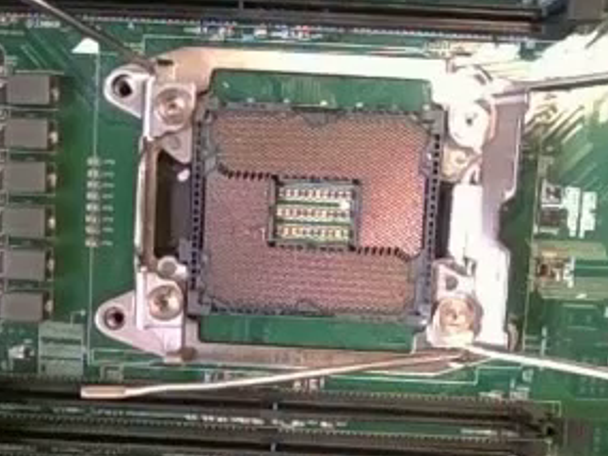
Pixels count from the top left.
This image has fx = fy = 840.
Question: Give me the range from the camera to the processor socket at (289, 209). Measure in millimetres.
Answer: About 205 mm

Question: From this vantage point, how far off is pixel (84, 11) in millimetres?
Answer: About 201 mm

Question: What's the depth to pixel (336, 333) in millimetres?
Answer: About 206 mm

